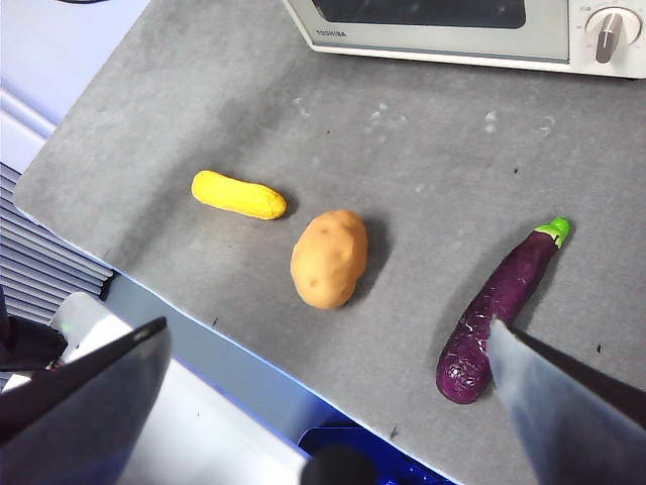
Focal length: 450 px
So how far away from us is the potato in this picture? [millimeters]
~385 mm

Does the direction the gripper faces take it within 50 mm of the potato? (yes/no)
no

